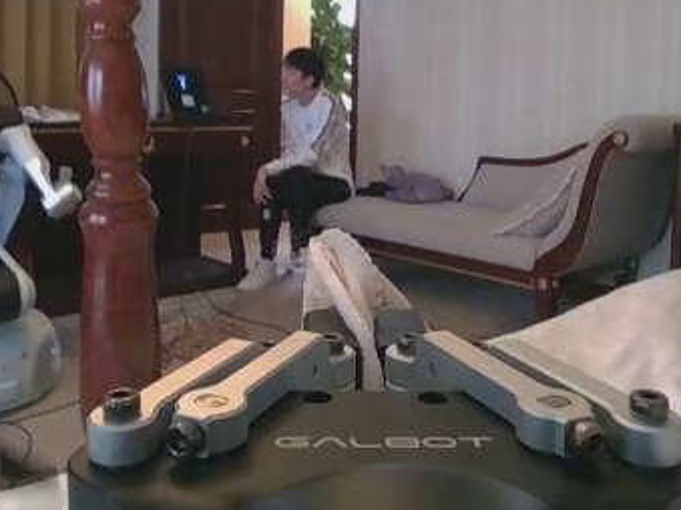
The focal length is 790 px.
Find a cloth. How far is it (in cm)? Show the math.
Location: (298, 191)
Edge pixels: (261, 239), (321, 173)
Size in the image = sqrt((321 - 261)**2 + (239 - 173)**2) = 89 px
Physical size ~ 45.1 cm
Distance = focal length * physical size / size in the image = 790 * 45.1 / 89 = 400.3 cm
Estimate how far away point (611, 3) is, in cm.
365.0
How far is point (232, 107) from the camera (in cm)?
533.8
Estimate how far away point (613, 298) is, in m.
1.347
